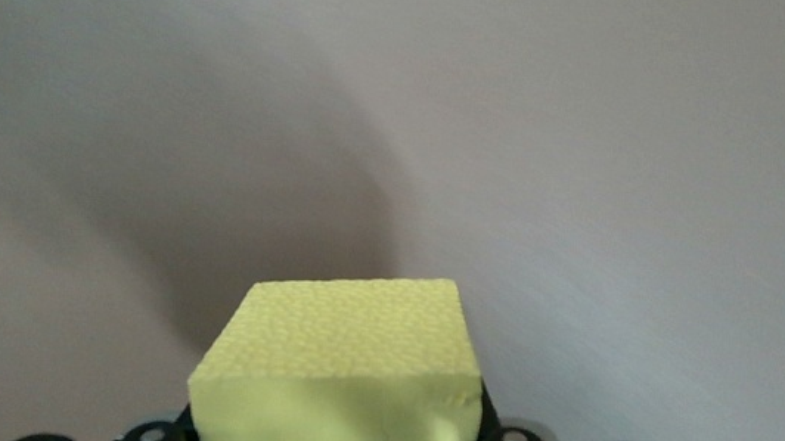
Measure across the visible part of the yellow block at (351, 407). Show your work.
Physical size ~ 5.8 cm
Endpoints: (192, 407), (480, 407)
Apparent size = 480 - 192 = 288 px
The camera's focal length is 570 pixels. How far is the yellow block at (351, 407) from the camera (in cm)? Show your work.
Distance = focal length * physical size / apparent size = 570 * 5.8 / 288 = 11.5 cm
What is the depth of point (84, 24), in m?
0.189
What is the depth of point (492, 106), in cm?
20.0
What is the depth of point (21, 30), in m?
0.188
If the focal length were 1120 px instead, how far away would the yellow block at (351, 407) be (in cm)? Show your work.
Distance = focal length * physical size / apparent size = 1120 * 5.8 / 288 = 22.6 cm
